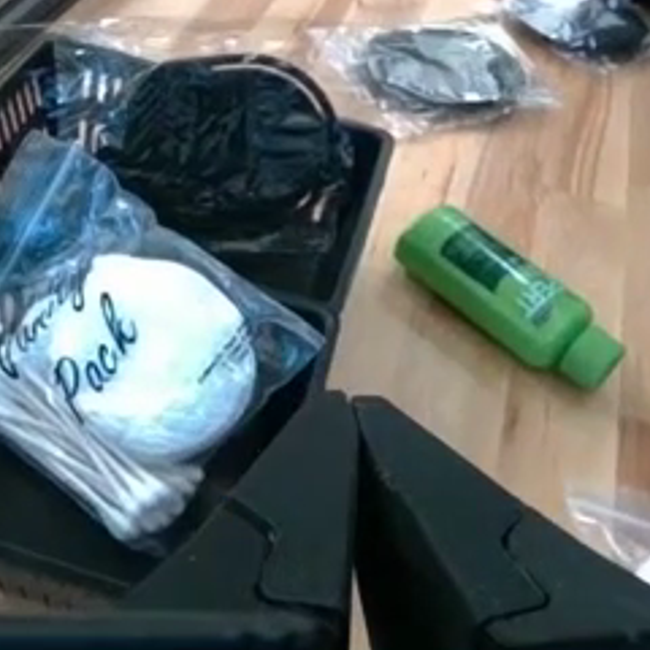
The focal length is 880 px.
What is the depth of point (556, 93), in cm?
52.8
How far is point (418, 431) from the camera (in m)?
0.09
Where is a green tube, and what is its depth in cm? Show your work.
Position in the image: (526, 312)
Edges: (413, 226), (608, 372)
Size in pixels = sqrt((608 - 413)^2 + (372 - 226)^2) = 244 px
Real size: about 9.9 cm
Distance = focal length * real size / size in pixels = 880 * 9.9 / 244 = 35.7 cm
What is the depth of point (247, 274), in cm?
36.9
